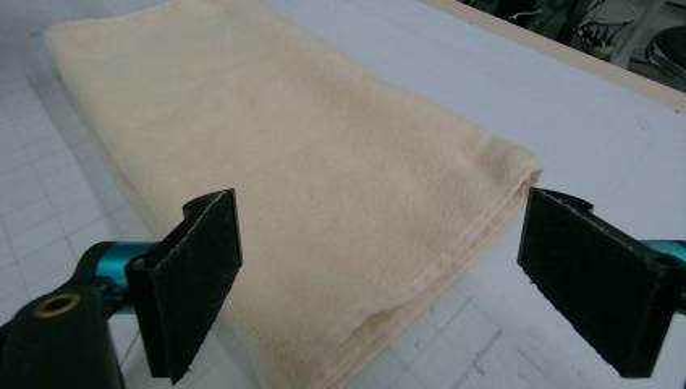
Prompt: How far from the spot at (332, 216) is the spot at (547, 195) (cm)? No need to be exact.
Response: ~11 cm.

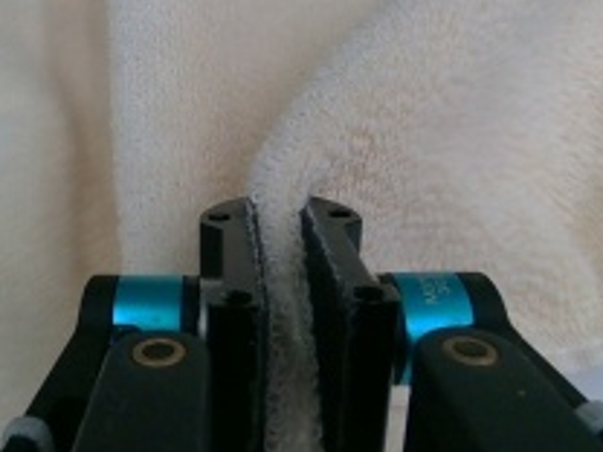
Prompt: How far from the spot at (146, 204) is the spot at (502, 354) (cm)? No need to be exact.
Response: ~10 cm.

